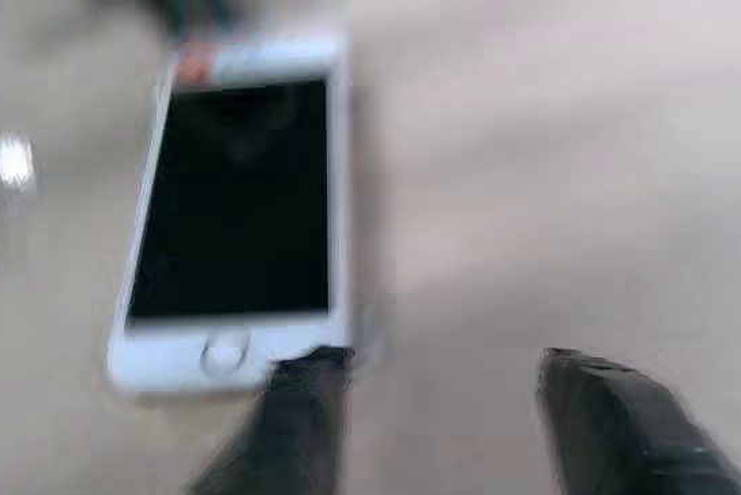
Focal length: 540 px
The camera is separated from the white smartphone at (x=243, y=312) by 14 cm.
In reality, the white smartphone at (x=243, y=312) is 6 cm wide.
